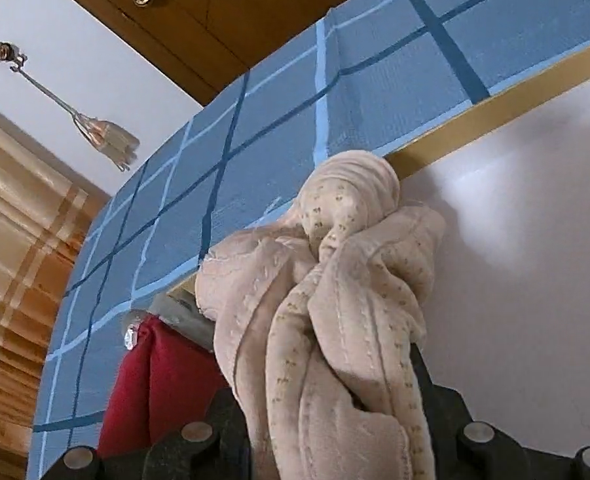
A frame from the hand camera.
In this picture, how far from the camera is pixel (396, 169)? (in meters) Round it. Number only. -> 0.17
In this picture, how far from the camera is pixel (85, 311)? (in meters) Round it. Number only. -> 0.44
How far is pixel (281, 420) from where the picture was taken? (in meters) Round it. Number only. -> 0.08
how far apart pixel (86, 287) and pixel (314, 224)
(in meters) Round it. Number only. -> 0.46
Quick check: how far is pixel (256, 23) from pixel (396, 169)? (in meters) Round it. Number only. -> 1.08
Estimate the distance from the camera to pixel (86, 287). (in meters) Round it. Number only. -> 0.48
Measure how far pixel (85, 311) and pixel (484, 96) are from each other. (in meters) Round it. Number only. -> 0.46
